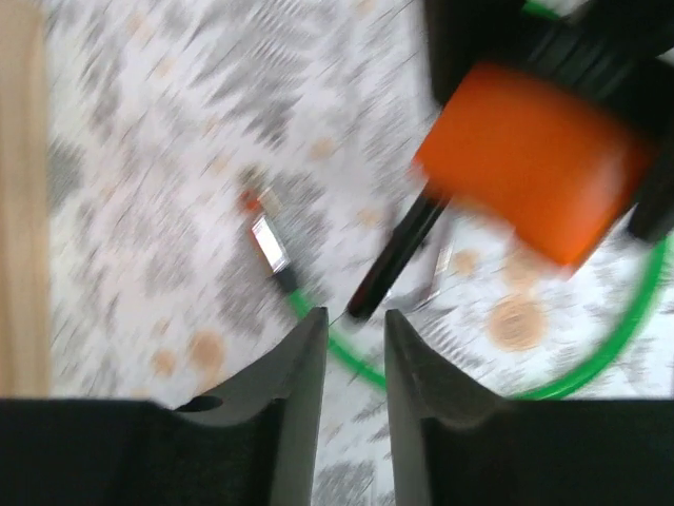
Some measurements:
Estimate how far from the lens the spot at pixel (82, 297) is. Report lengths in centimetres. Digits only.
38.0
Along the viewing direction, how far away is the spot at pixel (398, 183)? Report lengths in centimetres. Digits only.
32.9
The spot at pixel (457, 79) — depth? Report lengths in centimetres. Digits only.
9.7
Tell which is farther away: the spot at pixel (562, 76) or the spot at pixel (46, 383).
spot at pixel (46, 383)
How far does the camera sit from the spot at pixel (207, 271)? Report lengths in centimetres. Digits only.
35.9
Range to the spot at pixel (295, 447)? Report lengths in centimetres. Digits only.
8.1
